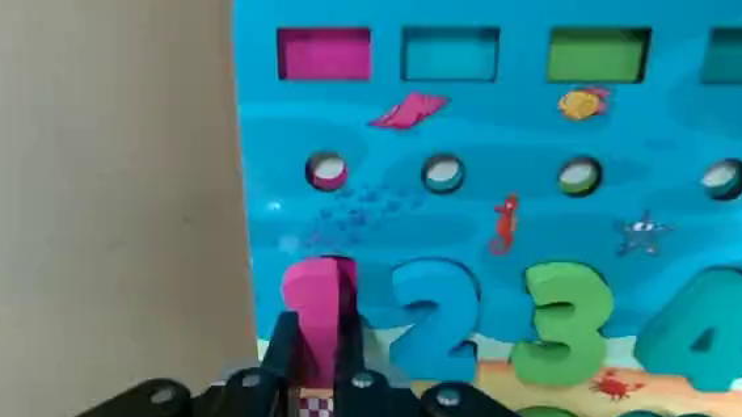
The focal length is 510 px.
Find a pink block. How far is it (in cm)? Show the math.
Location: (319, 285)
Edge pixels: (319, 257), (319, 387)
Size in the image = 387 - 257 = 130 px
Physical size: about 3.6 cm
Depth = focal length * physical size / size in the image = 510 * 3.6 / 130 = 14.1 cm
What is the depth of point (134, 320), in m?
0.172
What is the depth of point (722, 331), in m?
0.144
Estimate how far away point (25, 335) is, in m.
0.178
